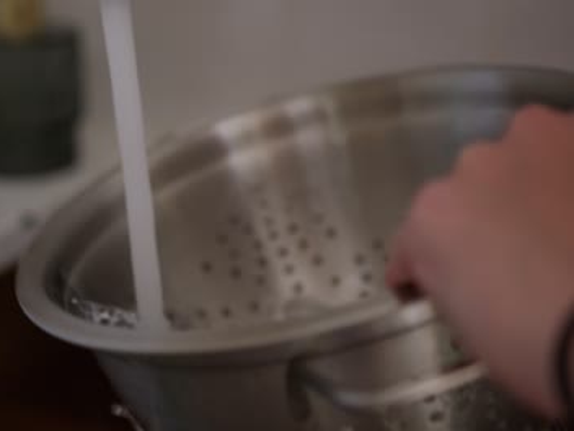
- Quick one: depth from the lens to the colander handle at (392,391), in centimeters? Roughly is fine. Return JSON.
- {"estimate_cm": 65}
